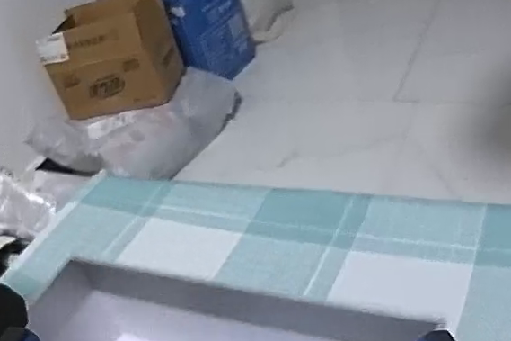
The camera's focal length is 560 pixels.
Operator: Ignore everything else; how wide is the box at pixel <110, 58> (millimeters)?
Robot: I'd estimate 292 millimeters.
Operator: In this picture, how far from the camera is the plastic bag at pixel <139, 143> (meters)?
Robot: 1.116 meters.
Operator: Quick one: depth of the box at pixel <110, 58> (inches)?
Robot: 45.0 inches, roughly.
